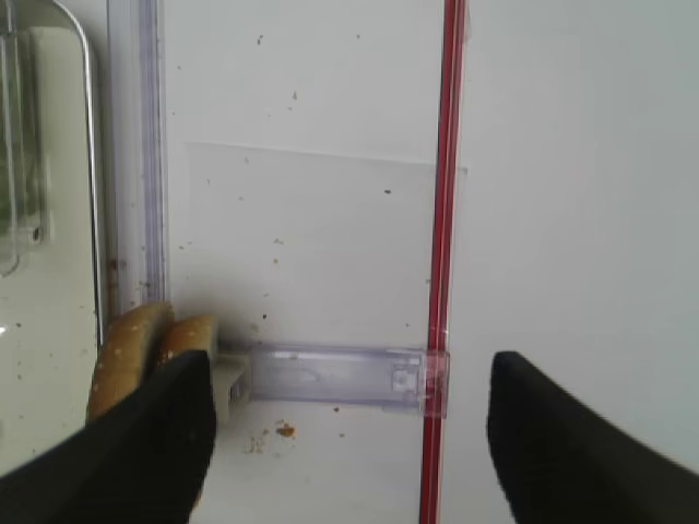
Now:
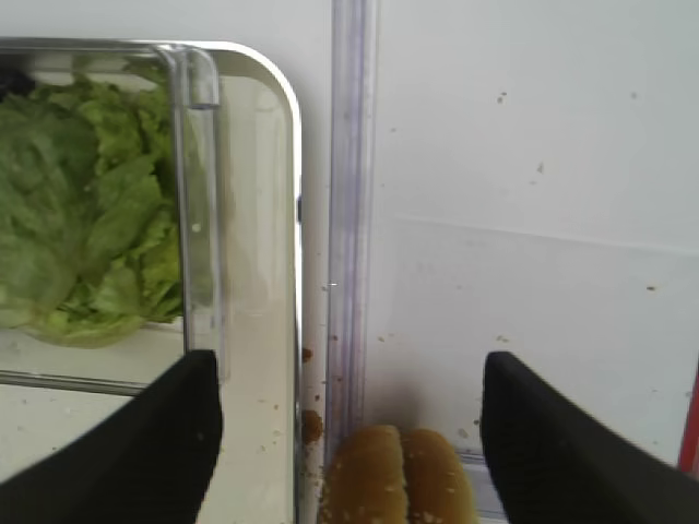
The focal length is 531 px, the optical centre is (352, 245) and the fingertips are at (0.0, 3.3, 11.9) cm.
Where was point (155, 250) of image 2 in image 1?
out of view
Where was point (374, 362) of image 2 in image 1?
[176, 268]
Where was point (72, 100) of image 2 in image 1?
out of view
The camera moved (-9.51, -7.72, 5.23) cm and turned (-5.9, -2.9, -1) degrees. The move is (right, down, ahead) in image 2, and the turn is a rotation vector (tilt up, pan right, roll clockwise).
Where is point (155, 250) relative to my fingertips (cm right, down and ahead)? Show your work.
Same point in image 1: out of view, so can't triangulate
Depth ≈ 23.2 cm
Right of the camera = (x - centre x) × depth / focal length = (155 - 352) × 23.2 / 531 = -8.6 cm
Down from the camera = (y - centre y) × depth / focal length = (250 - 245) × 23.2 / 531 = 0.2 cm
From the fingertips = (right, down, depth) - fingertips = (-8.6, 0.2, 23.2) - (0.0, 3.3, 11.9) = (-8.6, -3.1, 11.3) cm
Between the fingers? no
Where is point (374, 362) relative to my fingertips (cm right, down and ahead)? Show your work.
Same point in image 1: (176, 268)
Lens distortion: small
Corrected for the turn = (176, 268) rotated by (5.9, 2.9, 1) degrees = (205, 211)
Disparity in x = 205 - 374 = -169 px
Pixels from centre = 205 - 352 = -147 px
Depth = (focal length × move right - pixels from centre × move ahead) / disparity = (531 × (-9.51) - (-147) × 5.23) / (-169) = (-5049.81 - (-768.81)) / (-169) = -4281 / (-169) = 25.3 cm
Right of the camera = (x - centre x) × depth / focal length = (374 - 352) × 25.3 / 531 = 1.0 cm
Down from the camera = (y - centre y) × depth / focal length = (362 - 245) × 25.3 / 531 = 5.6 cm
From the fingertips = (right, down, depth) - fingertips = (1.0, 5.6, 25.3) - (0.0, 3.3, 11.9) = (1.0, 2.3, 13.4) cm
Between the fingers? no
